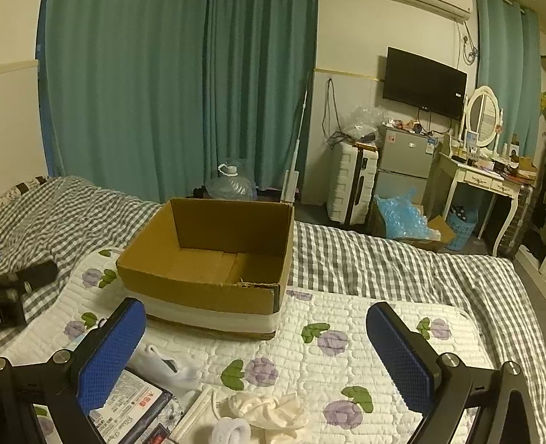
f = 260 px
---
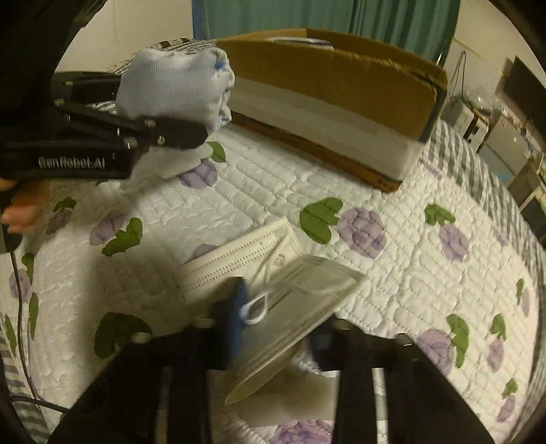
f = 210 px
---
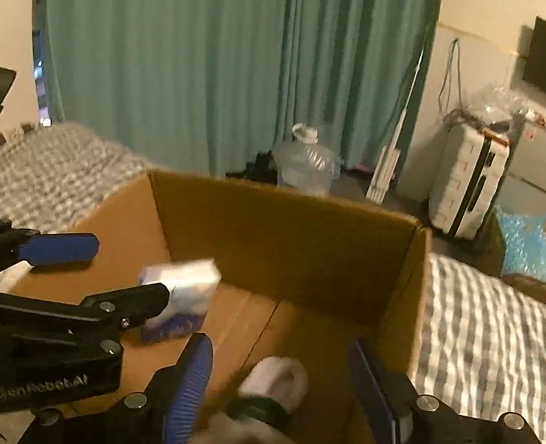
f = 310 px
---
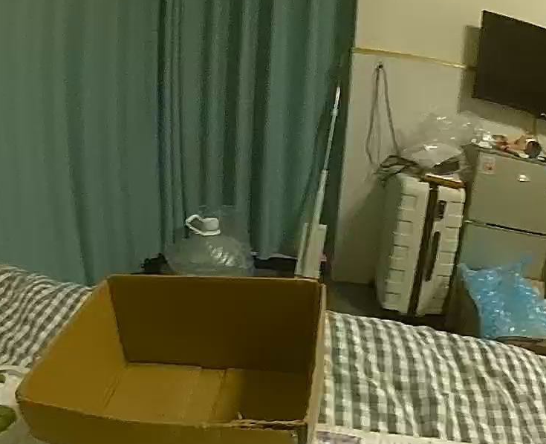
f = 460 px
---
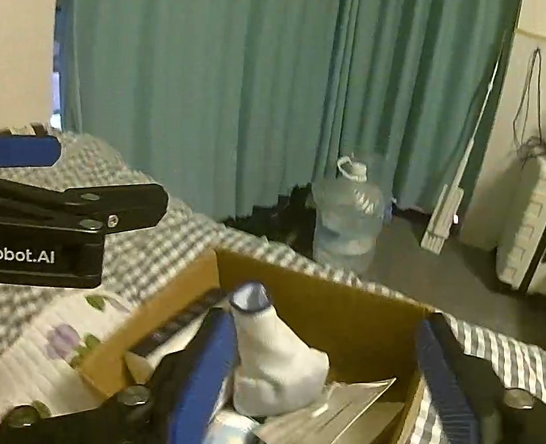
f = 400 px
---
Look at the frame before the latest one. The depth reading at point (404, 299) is 6 feet.
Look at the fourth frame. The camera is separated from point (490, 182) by 5 feet.
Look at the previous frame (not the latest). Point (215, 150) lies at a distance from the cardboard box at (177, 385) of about 6 feet.
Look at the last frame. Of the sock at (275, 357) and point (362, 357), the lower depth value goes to the sock at (275, 357).
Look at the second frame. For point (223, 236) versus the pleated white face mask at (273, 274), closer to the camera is the pleated white face mask at (273, 274).
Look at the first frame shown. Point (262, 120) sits 7 feet from the camera.
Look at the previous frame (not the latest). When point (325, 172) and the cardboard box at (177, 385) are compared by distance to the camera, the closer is the cardboard box at (177, 385).
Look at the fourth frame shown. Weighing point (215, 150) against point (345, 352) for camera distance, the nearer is point (345, 352).
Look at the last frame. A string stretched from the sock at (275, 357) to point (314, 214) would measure 6 feet.
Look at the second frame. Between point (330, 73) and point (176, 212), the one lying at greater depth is point (176, 212).
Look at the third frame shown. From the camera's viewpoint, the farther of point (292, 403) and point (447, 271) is point (447, 271).
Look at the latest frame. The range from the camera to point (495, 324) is 5 feet.
